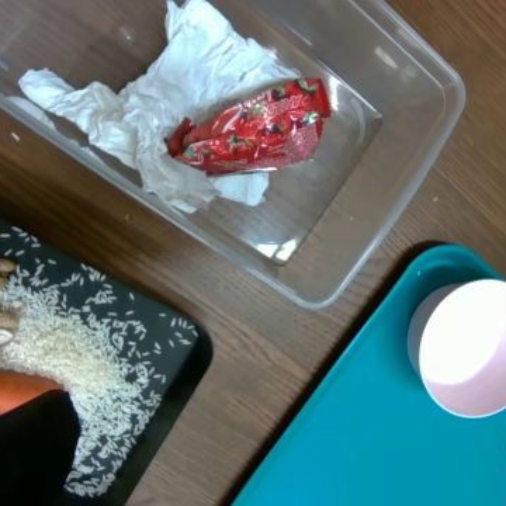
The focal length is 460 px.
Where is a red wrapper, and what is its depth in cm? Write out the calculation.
Position in the image: (260, 135)
Endpoints: (179, 160), (330, 110)
Size in pixels = √((330 − 179)² + (160 − 110)²) = 159 px
Physical size ≈ 11.3 cm
Depth = focal length × physical size / size in pixels = 460 × 11.3 / 159 = 32.7 cm
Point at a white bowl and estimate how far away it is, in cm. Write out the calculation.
Position in the image: (477, 332)
Endpoints: (475, 281), (475, 416)
Size in pixels = 416 − 281 = 135 px
Physical size ≈ 11.8 cm
Depth = focal length × physical size / size in pixels = 460 × 11.8 / 135 = 40.2 cm
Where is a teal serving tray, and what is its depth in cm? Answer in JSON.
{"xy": [373, 449], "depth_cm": 42.5}
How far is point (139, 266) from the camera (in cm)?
35.8
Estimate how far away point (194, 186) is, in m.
0.300
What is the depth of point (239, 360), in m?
0.386
